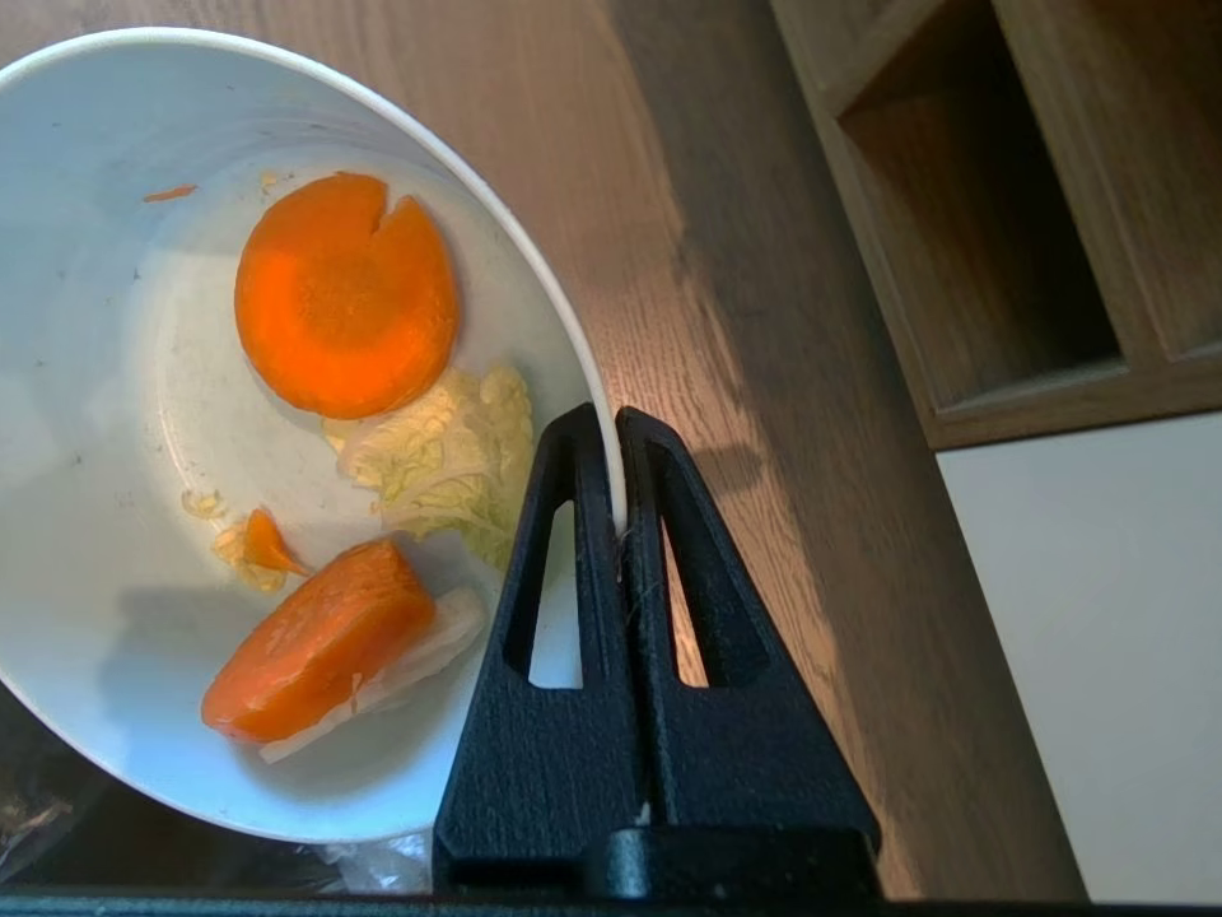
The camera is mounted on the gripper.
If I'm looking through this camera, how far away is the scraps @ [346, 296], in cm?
about 13.8 cm
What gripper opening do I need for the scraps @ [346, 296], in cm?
about 4.0 cm
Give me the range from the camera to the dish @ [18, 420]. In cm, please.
about 14.1 cm
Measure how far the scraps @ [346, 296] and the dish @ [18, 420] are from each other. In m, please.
about 0.062 m
